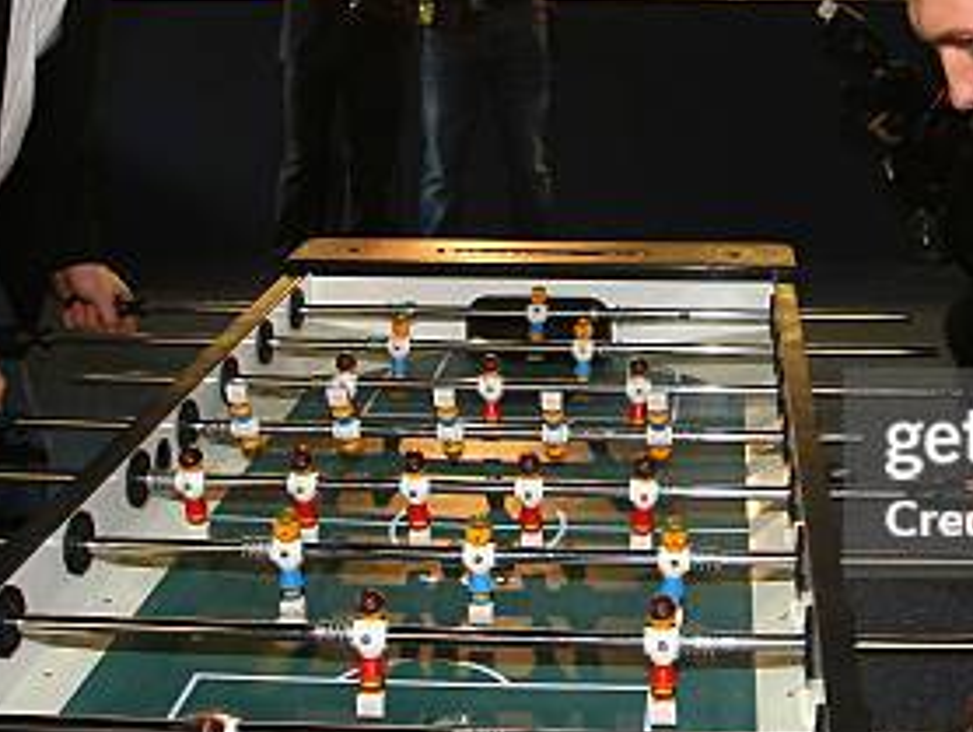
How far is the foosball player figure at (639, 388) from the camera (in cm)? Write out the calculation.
Endpoints: (638, 358), (638, 426)
Actual size ~ 8.9 cm
Size in the image = 426 - 358 = 68 px
Focal length ~ 1610 px
Distance = focal length * actual size / size in the image = 1610 * 8.9 / 68 = 210.7 cm
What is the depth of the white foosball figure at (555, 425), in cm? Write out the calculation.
Endpoints: (554, 389), (555, 461)
Actual size ~ 9.1 cm
Size in the image = sqrt((555 - 554)**2 + (461 - 389)**2) = 72 px
Distance = focal length * actual size / size in the image = 1610 * 9.1 / 72 = 203.5 cm
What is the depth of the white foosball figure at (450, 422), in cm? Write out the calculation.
Endpoints: (446, 384), (451, 459)
Actual size ~ 9.6 cm
Size in the image = sqrt((451 - 446)**2 + (459 - 384)**2) = 75 px
Distance = focal length * actual size / size in the image = 1610 * 9.6 / 75 = 206.1 cm
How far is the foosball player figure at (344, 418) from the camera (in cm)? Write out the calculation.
Endpoints: (344, 390), (348, 453)
Actual size ~ 8.0 cm
Size in the image = sqrt((348 - 344)**2 + (453 - 390)**2) = 63 px
Distance = focal length * actual size / size in the image = 1610 * 8.0 / 63 = 204.4 cm
